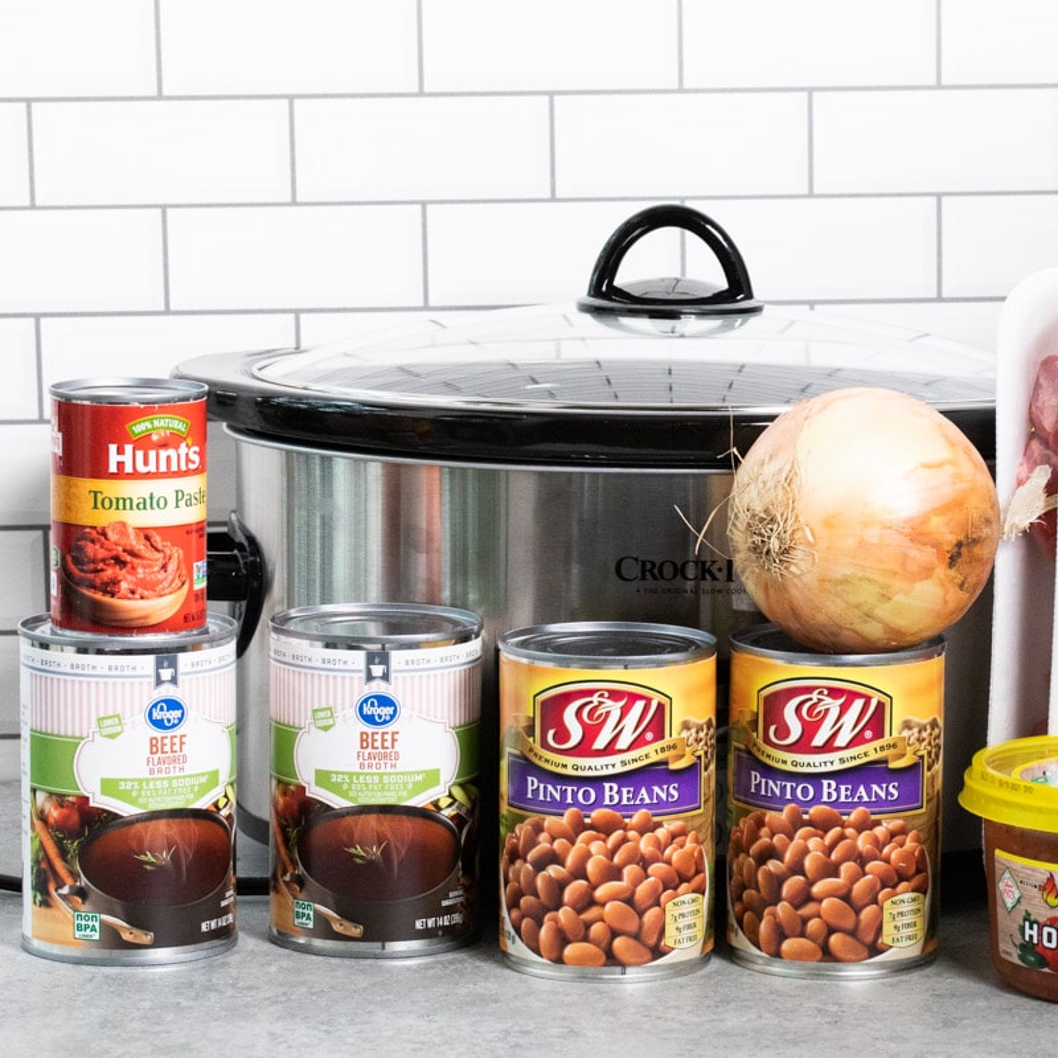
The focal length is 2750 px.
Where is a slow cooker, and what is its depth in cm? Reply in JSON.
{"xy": [550, 466], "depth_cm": 98.8}
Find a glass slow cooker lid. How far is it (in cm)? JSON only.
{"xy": [589, 372], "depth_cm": 102.9}
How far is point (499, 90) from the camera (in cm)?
121.2
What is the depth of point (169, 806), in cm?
96.0
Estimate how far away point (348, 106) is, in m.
1.210
